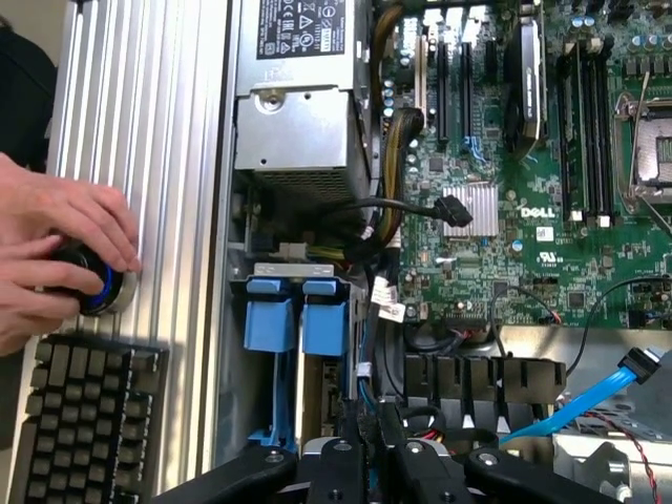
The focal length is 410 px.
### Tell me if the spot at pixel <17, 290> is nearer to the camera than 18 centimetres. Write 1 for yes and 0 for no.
0

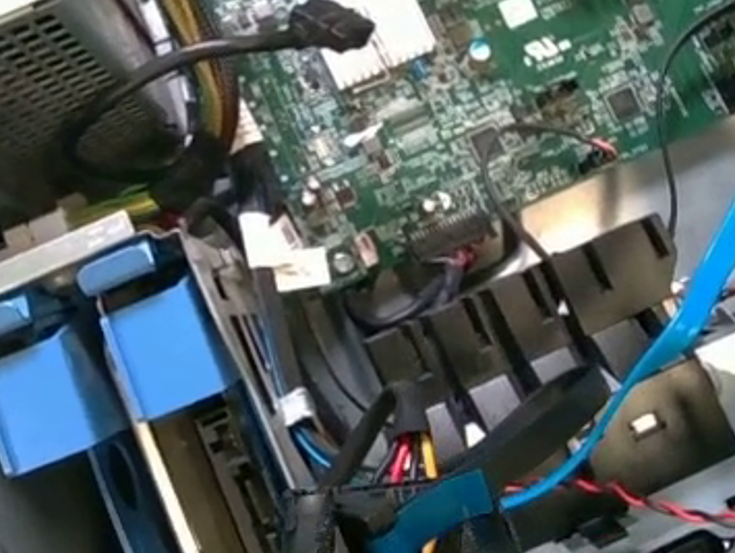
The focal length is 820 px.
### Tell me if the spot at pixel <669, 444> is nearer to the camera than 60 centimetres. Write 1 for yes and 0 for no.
1

